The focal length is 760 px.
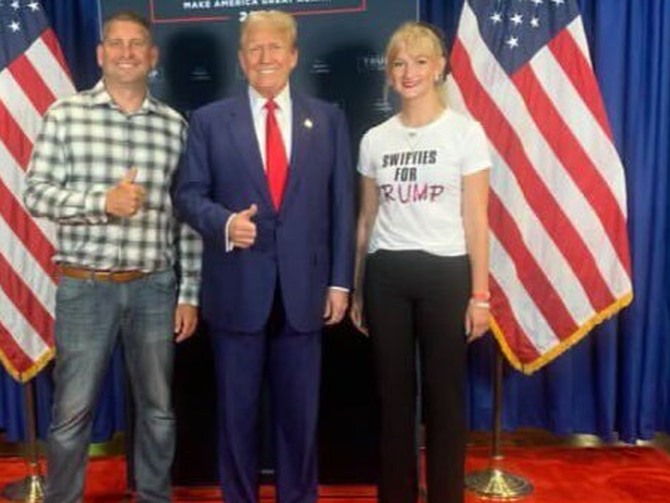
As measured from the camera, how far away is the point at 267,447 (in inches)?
115

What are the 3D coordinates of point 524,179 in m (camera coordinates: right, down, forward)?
(0.68, -0.26, 2.80)

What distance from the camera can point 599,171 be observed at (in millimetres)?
2768

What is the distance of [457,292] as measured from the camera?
231cm

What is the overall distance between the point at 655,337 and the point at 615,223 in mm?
730

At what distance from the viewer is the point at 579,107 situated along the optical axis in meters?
2.77

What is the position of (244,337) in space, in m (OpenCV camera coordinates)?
(-0.27, 0.26, 2.31)

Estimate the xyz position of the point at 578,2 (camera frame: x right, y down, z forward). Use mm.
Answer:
(972, -1001, 3120)

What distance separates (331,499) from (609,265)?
132 centimetres

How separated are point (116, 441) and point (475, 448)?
62.2 inches

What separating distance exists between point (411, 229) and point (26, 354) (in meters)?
1.55

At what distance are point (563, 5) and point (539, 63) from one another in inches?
8.8

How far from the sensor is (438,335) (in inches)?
91.3

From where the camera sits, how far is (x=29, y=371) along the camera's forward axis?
9.22 ft

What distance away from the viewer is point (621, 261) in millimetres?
2805

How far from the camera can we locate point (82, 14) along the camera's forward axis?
122 inches

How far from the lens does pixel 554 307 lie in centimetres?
285

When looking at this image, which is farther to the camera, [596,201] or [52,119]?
[596,201]

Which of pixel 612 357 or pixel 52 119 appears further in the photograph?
pixel 612 357

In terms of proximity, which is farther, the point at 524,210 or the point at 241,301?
the point at 524,210

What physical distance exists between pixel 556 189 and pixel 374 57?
0.81m
